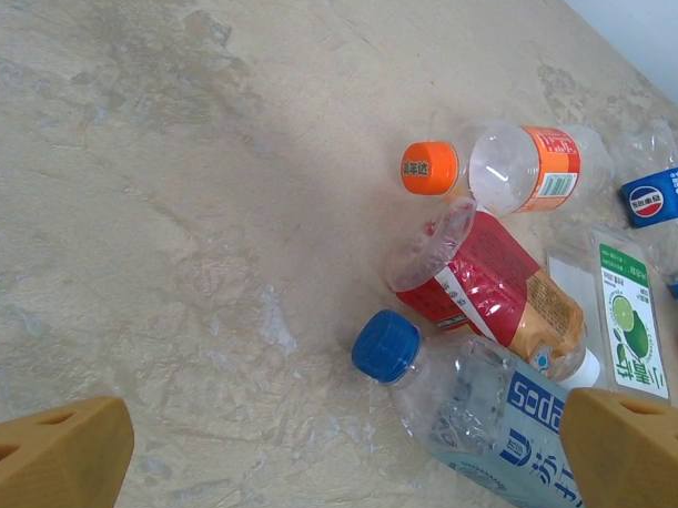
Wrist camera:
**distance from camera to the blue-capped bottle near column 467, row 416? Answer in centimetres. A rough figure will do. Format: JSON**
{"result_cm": 19}

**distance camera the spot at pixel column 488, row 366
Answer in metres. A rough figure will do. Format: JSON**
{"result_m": 0.20}

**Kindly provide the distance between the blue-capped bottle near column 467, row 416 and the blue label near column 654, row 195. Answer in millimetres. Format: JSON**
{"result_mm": 298}

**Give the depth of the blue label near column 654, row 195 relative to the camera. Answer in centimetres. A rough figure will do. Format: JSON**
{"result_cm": 36}

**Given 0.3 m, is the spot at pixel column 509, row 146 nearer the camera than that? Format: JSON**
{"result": true}

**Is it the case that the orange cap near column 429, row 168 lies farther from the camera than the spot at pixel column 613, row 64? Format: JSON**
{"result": false}

